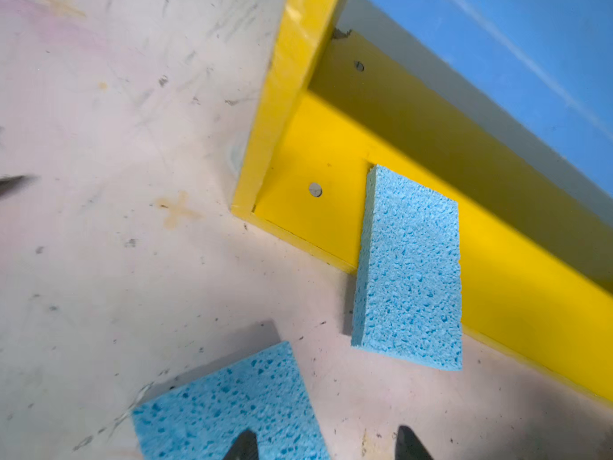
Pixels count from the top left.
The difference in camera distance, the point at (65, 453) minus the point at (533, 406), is -9.5 cm.
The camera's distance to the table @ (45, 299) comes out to 14.4 cm.
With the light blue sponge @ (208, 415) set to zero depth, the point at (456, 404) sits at 6.2 cm.
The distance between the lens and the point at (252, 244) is 19.0 cm.
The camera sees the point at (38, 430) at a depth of 12.5 cm.
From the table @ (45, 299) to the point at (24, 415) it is 4.7 cm.
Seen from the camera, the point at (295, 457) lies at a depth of 13.8 cm.
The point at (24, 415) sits 12.5 cm from the camera.
